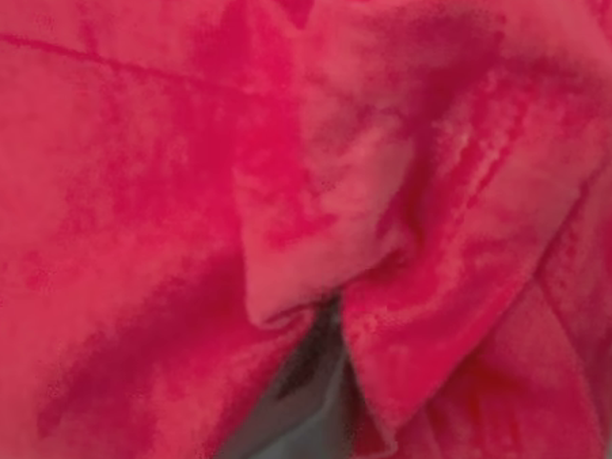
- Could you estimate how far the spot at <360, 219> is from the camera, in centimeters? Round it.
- I'd estimate 8 cm.
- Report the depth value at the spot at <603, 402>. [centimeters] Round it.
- Maybe 8 cm.
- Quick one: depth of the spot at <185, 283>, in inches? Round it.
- Roughly 4 in.
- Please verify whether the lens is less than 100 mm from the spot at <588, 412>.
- Yes.
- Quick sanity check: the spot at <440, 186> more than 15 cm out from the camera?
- No.
